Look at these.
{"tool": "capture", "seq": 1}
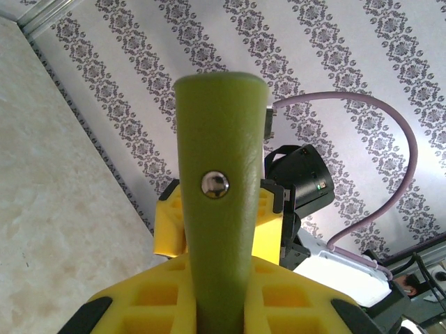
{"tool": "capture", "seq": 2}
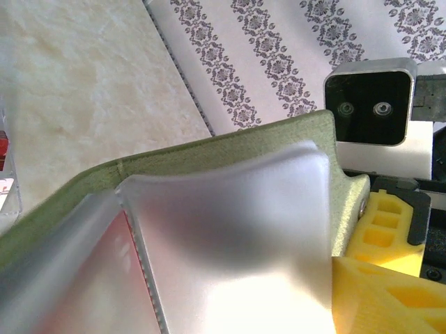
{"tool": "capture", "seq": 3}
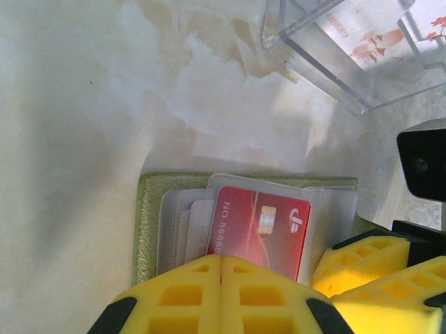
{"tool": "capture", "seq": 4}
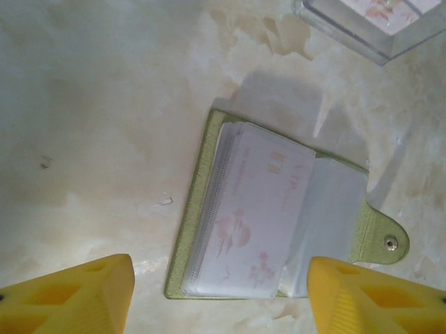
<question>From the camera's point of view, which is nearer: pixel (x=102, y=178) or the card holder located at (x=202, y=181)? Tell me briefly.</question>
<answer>Closer: pixel (x=102, y=178)</answer>
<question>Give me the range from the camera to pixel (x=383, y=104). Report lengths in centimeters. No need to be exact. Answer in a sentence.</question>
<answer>It's 23 centimetres away.</answer>
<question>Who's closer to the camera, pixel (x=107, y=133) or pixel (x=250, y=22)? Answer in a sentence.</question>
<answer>It's pixel (x=107, y=133).</answer>
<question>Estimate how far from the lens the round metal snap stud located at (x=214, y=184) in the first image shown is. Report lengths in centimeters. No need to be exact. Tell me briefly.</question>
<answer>About 6 centimetres.</answer>
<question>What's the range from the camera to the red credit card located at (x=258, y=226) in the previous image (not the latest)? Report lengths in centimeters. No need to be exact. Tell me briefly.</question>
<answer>Roughly 11 centimetres from the viewpoint.</answer>
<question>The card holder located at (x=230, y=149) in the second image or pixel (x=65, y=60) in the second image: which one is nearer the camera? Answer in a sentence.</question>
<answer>The card holder located at (x=230, y=149) in the second image sits closer.</answer>
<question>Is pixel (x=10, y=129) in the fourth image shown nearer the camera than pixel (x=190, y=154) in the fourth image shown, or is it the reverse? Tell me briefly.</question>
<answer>Pixel (x=10, y=129) in the fourth image shown, it seems.</answer>
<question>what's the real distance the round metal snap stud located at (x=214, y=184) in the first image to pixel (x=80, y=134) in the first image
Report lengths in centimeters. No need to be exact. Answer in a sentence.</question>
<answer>They're about 68 centimetres apart.</answer>
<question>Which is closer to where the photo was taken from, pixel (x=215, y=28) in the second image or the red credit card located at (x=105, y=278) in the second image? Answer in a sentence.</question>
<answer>The red credit card located at (x=105, y=278) in the second image is closer to the camera.</answer>
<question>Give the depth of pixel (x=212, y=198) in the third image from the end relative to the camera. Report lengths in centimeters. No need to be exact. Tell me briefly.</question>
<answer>Estimated at 7 centimetres.</answer>
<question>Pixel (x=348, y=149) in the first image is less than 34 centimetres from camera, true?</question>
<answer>Nope.</answer>
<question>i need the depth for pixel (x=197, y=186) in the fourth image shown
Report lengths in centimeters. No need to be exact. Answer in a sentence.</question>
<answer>The camera is 15 centimetres from pixel (x=197, y=186) in the fourth image shown.</answer>
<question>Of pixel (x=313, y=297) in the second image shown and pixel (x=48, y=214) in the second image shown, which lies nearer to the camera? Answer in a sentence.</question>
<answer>Pixel (x=48, y=214) in the second image shown is nearer.</answer>
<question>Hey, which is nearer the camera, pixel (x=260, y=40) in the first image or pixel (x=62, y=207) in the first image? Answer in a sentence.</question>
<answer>I'd say pixel (x=62, y=207) in the first image.</answer>
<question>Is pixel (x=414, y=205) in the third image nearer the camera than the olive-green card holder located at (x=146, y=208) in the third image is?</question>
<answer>Nope.</answer>
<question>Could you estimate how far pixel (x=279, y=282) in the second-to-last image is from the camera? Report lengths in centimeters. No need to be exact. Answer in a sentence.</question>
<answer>That's 7 centimetres.</answer>
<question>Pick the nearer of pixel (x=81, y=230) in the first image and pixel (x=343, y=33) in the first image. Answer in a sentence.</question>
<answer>Pixel (x=81, y=230) in the first image is closer.</answer>
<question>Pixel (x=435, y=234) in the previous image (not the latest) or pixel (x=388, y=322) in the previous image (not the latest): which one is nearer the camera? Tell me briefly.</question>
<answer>Should be pixel (x=388, y=322) in the previous image (not the latest).</answer>
